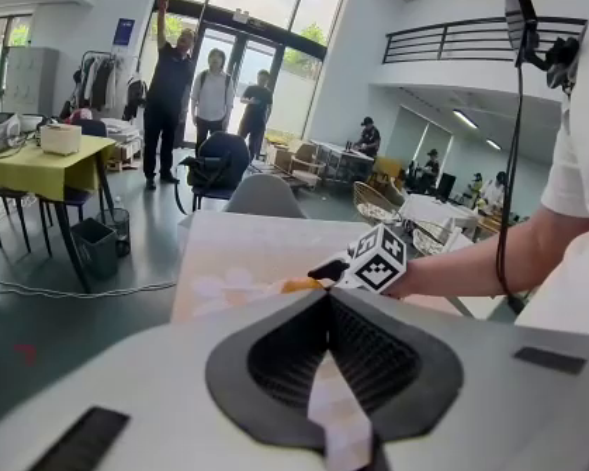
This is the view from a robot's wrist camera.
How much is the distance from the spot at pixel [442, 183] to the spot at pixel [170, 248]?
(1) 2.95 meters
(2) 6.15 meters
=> 2
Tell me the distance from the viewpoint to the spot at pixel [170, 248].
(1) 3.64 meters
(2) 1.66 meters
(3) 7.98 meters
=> 2
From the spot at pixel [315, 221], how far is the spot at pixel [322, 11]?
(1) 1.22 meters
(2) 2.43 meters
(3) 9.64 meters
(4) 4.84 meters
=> 4
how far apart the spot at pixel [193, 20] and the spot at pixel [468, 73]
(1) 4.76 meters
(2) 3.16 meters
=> 1
